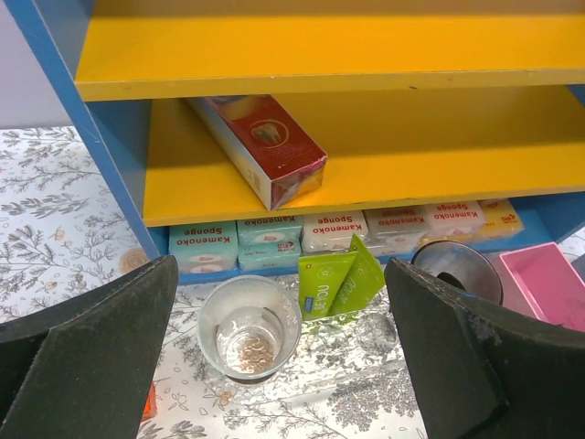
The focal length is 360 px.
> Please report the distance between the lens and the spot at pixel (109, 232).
Approximately 445 millimeters.
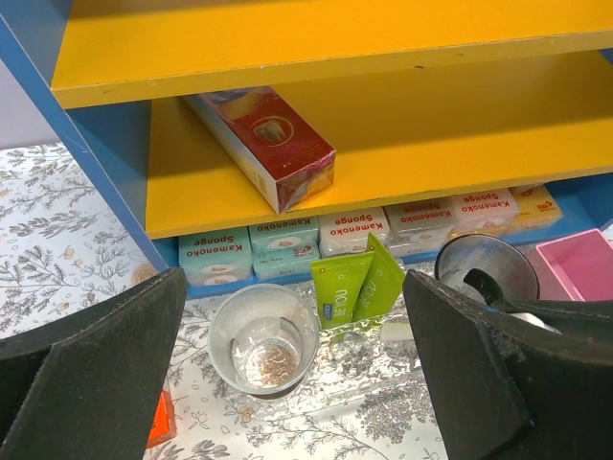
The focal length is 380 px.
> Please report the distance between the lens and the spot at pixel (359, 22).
Approximately 208 millimeters.
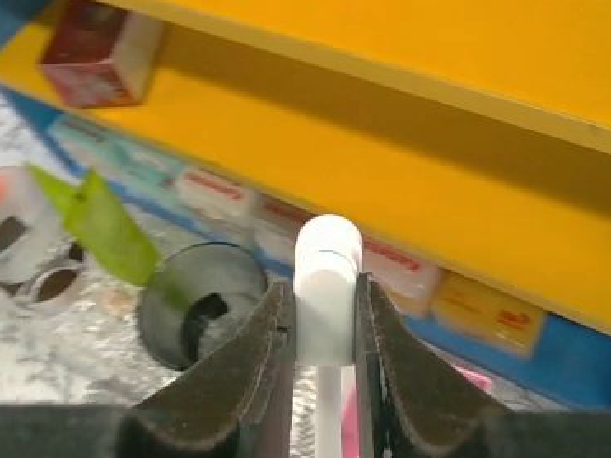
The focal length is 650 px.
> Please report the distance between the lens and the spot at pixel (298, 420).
Approximately 447 millimeters.
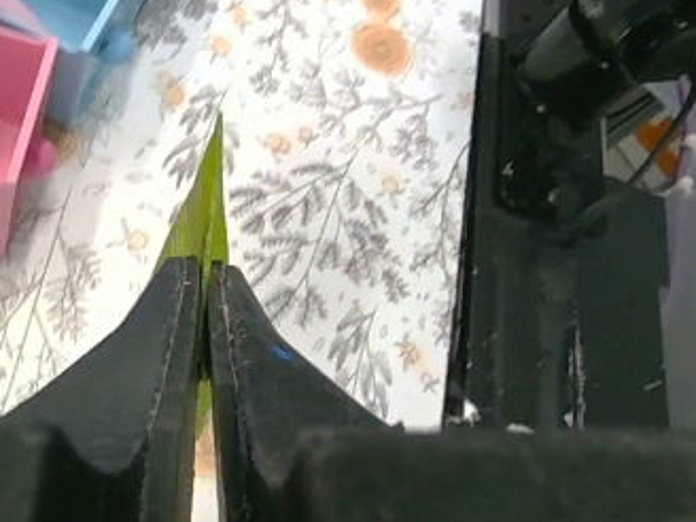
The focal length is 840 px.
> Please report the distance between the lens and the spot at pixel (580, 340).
Approximately 481 millimeters.
